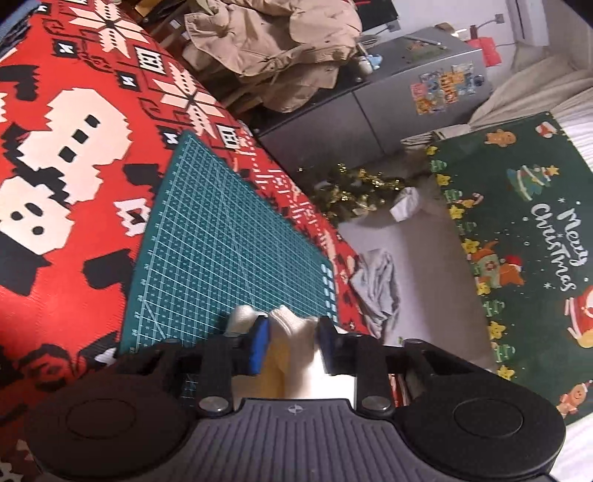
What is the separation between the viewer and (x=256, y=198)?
29.4 centimetres

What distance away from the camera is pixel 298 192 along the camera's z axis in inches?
16.56

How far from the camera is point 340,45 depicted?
59.8 cm

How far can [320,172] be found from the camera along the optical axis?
5.308ft

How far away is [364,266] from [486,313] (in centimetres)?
71.3

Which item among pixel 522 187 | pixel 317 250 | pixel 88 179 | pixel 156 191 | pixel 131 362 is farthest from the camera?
pixel 522 187

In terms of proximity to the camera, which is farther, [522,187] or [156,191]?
[522,187]

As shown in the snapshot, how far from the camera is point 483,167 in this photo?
1066mm

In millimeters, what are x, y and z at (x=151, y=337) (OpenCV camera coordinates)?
(-81, 45, 136)

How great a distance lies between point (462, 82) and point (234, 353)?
5.549 ft

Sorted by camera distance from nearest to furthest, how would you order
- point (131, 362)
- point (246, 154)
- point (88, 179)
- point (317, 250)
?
point (131, 362), point (88, 179), point (246, 154), point (317, 250)

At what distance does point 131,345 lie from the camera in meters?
0.122

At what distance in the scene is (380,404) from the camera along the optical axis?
0.060 m

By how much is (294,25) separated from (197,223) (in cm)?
73.3

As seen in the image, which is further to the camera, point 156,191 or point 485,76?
point 485,76

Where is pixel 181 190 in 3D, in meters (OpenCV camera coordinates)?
(-0.087, -0.052, 0.194)

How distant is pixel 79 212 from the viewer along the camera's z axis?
0.376 feet

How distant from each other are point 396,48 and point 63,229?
6.021ft

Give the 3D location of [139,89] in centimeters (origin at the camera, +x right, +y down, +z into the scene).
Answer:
(-13.2, -14.3, 17.2)

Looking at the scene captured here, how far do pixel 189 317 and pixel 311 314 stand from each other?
0.180 meters

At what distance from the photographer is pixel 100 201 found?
0.130 m

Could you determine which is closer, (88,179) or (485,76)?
(88,179)

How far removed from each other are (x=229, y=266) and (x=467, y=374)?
189 millimetres
